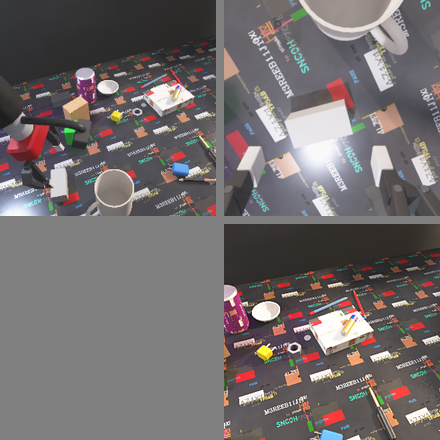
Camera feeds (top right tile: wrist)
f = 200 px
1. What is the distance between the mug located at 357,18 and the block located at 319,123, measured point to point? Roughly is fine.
around 133 mm
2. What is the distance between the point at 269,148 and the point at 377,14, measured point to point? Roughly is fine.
around 229 mm
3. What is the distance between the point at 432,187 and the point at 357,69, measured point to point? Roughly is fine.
around 210 mm
